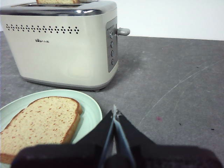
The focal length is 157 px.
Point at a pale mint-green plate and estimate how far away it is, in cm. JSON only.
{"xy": [91, 109], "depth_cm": 30.7}
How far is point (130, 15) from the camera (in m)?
0.702
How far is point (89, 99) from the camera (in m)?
0.323
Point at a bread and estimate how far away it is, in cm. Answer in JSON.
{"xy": [38, 122], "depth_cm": 26.7}
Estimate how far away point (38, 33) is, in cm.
31.0
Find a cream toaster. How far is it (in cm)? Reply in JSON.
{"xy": [63, 52], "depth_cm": 31.9}
